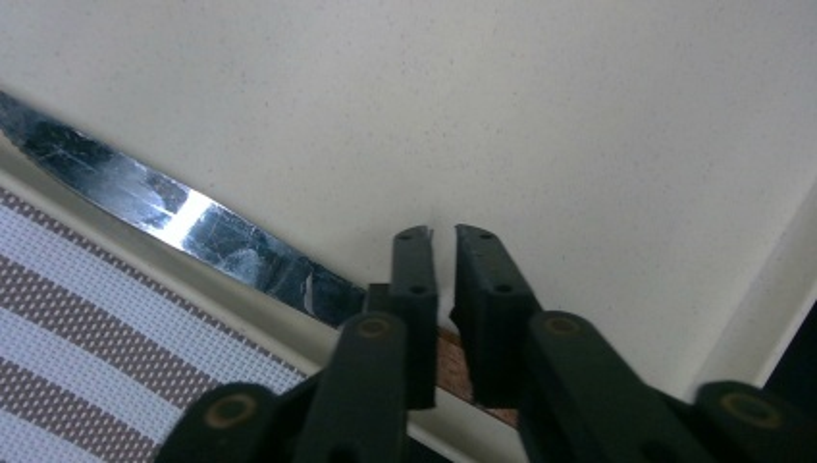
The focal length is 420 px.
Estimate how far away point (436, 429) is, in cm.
11.6
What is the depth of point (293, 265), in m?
0.127
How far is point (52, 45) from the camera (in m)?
0.117
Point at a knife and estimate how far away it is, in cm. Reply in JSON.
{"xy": [149, 199], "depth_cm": 12.1}
